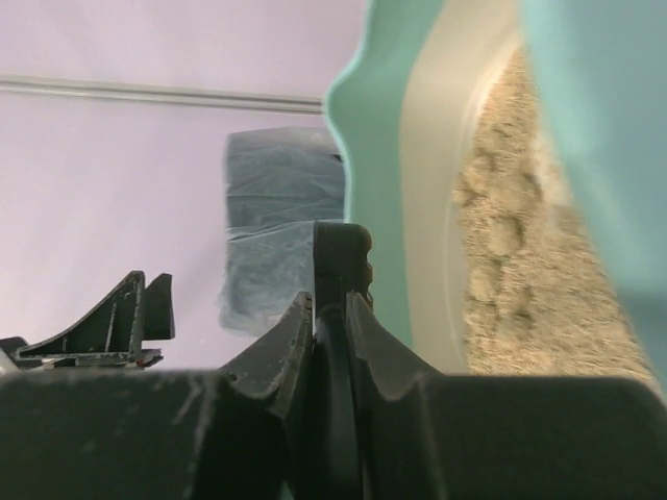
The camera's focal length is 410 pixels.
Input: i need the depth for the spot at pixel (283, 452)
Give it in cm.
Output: 6 cm.
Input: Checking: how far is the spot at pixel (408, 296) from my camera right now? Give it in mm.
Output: 411 mm.
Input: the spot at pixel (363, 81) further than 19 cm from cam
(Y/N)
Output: Y.
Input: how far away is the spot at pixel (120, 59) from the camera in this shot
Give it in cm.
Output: 77 cm.
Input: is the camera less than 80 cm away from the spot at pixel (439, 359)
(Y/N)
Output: Y.
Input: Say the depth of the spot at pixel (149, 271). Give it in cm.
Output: 86 cm.
